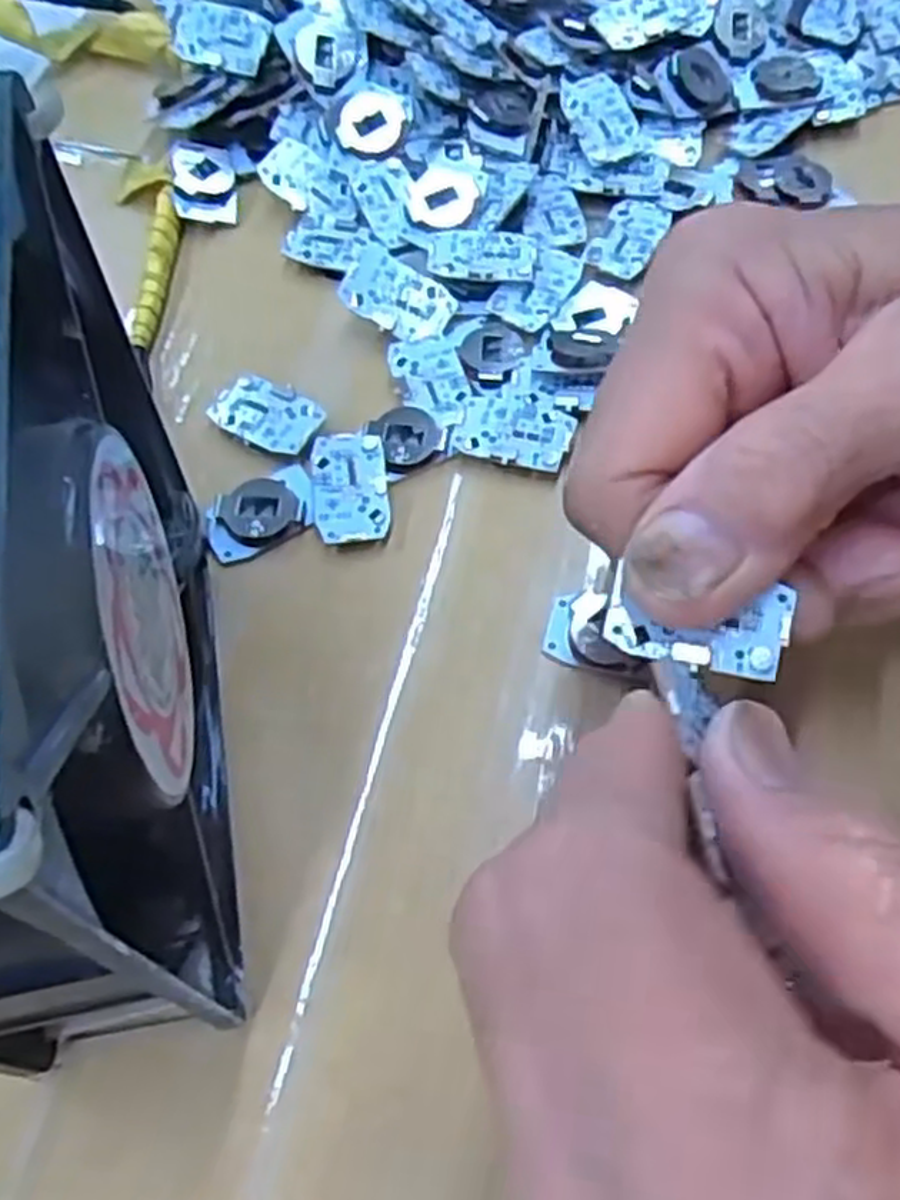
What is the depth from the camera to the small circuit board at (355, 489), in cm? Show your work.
Edges: (350, 434), (350, 545)
True span across the line of sight: about 2.8 cm
Span in pixels = 545 - 434 = 111 px
Focal length: about 960 px
Depth = focal length * true span / span in pixels = 960 * 2.8 / 111 = 24.2 cm
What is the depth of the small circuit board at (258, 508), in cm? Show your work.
Edges: (208, 543), (310, 486)
True span across the line of sight: about 2.9 cm
Span in pixels = sqrt((310 - 208)^2 + (543 - 486)^2) = 117 px
Depth = focal length * true span / span in pixels = 960 * 2.9 / 117 = 23.8 cm
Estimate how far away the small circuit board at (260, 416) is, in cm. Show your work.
Edges: (218, 394), (313, 438)
True span across the line of sight: about 2.7 cm
Span in pixels = sqrt((313 - 218)^2 + (438 - 394)^2) = 105 px
Depth = focal length * true span / span in pixels = 960 * 2.7 / 105 = 24.7 cm
